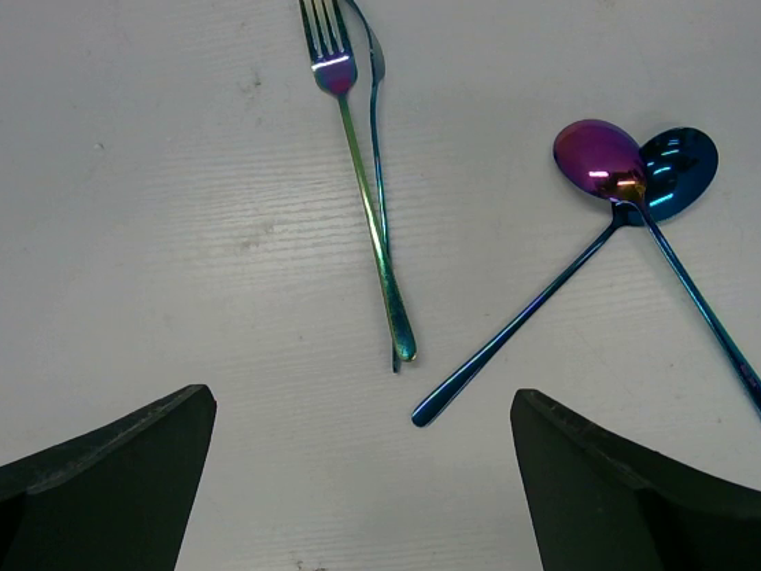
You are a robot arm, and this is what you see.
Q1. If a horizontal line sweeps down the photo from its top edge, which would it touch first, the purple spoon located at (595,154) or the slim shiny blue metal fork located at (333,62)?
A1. the slim shiny blue metal fork

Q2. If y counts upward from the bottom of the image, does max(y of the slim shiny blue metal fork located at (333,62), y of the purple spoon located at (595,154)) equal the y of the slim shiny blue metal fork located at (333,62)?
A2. yes

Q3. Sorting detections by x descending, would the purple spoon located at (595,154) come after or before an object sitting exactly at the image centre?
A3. before

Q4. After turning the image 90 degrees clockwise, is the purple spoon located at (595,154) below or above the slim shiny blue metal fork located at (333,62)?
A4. below

